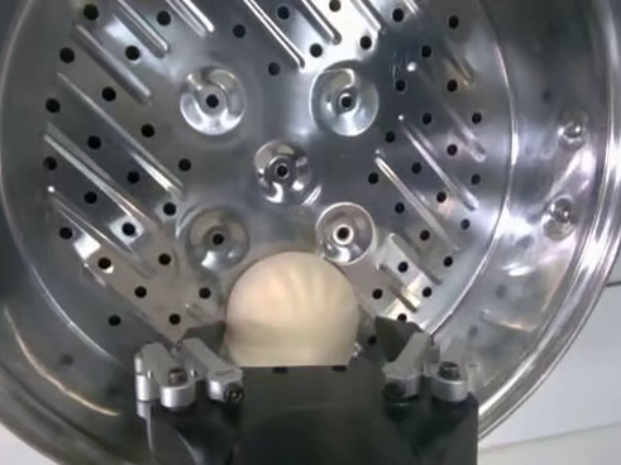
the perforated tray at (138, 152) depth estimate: 210 mm
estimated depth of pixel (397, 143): 242 mm
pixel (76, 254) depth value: 214 mm
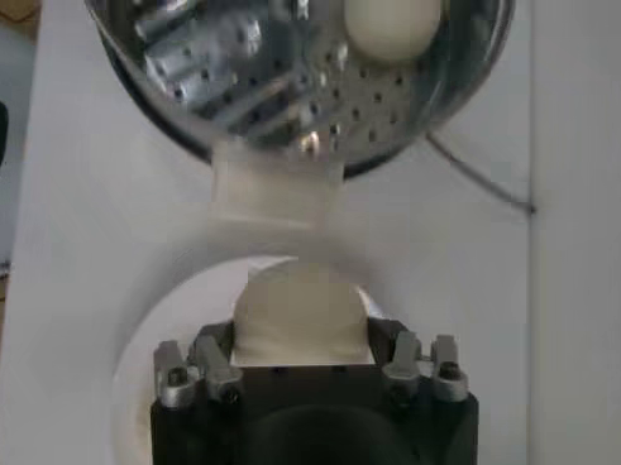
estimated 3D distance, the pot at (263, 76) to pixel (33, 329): 335 mm
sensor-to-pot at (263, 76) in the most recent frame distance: 327 mm
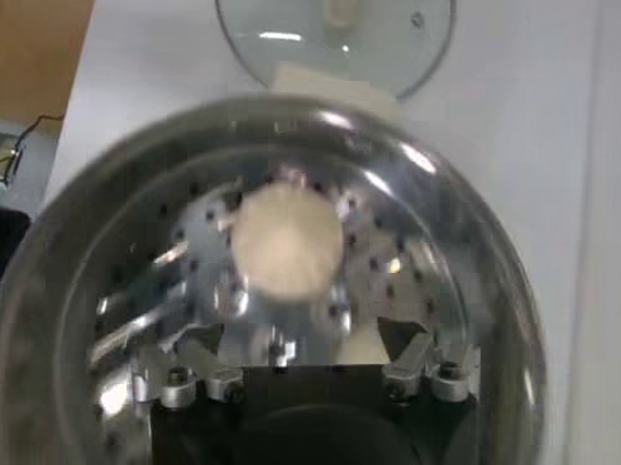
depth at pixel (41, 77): 1184 mm
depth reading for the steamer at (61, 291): 249 mm
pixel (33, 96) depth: 1173 mm
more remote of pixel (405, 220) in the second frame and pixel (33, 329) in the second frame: Pixel (405, 220) in the second frame
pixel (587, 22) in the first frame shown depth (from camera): 183 mm
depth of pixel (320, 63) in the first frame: 223 mm
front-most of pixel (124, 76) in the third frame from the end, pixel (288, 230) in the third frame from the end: Pixel (124, 76) in the third frame from the end
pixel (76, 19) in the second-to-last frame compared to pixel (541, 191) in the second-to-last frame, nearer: Pixel (76, 19) in the second-to-last frame
